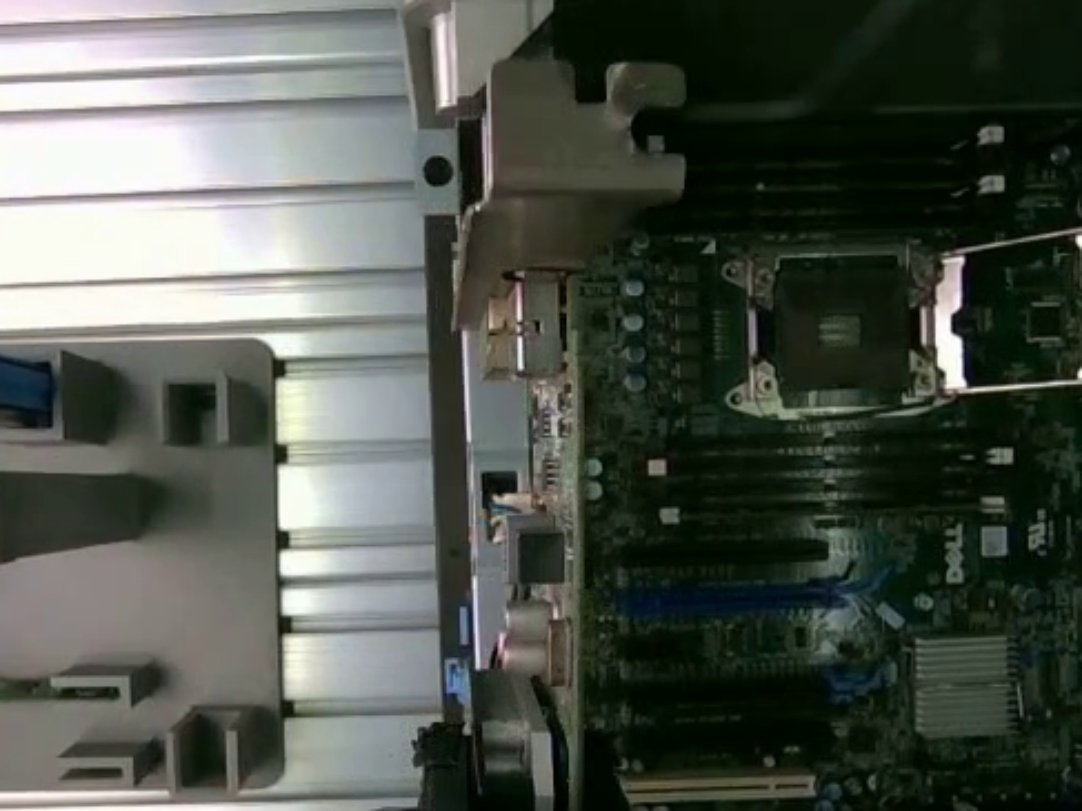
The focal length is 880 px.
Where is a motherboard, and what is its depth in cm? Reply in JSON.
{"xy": [863, 589], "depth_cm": 38.6}
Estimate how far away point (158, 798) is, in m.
0.413
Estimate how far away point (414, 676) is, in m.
0.407
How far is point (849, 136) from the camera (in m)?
0.378
